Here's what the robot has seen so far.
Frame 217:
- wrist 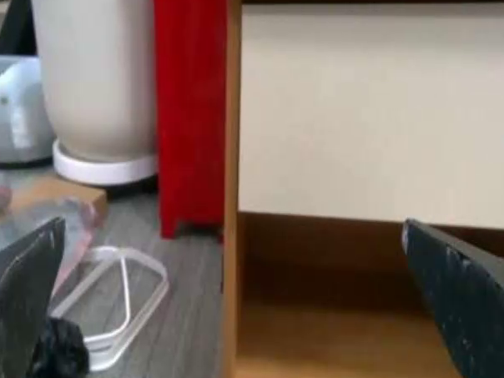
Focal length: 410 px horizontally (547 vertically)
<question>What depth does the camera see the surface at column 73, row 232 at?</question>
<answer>I'd estimate 29.6 inches.</answer>
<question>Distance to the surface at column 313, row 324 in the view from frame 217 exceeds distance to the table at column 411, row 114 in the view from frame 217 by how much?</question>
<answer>The surface at column 313, row 324 in the view from frame 217 sits 9.8 inches further back.</answer>
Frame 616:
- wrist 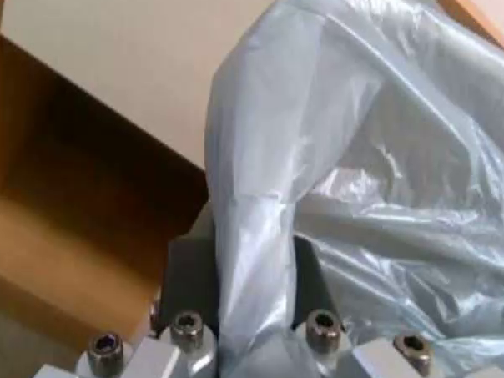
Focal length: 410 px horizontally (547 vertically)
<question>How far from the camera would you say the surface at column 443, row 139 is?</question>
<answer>Maybe 5.3 inches.</answer>
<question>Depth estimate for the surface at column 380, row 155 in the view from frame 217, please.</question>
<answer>15.3 inches from the camera.</answer>
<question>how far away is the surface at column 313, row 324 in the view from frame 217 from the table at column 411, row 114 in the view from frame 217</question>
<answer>They're about 12.8 inches apart.</answer>
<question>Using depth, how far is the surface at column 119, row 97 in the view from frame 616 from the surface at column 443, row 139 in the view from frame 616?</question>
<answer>8.6 inches</answer>
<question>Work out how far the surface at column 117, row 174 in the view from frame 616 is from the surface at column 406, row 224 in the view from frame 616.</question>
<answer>About 18.9 inches, straight-line.</answer>
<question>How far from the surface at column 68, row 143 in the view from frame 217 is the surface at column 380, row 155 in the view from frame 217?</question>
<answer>Best guess: 34.3 inches.</answer>
